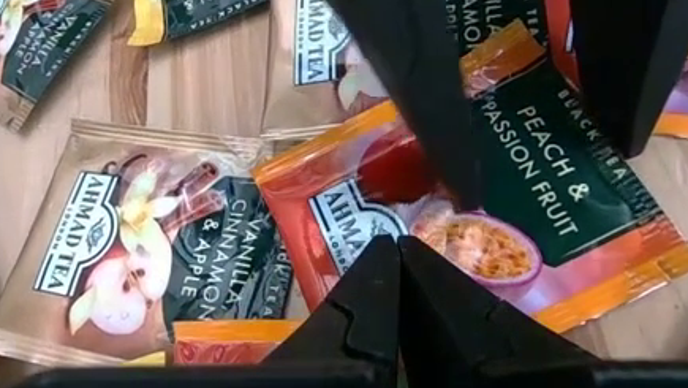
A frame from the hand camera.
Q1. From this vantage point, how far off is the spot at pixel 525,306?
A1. 10.3 centimeters

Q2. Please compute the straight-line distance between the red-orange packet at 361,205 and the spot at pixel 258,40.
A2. 6.5 centimeters

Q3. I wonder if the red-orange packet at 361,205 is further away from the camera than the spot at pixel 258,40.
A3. No

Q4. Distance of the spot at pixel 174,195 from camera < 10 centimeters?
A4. No

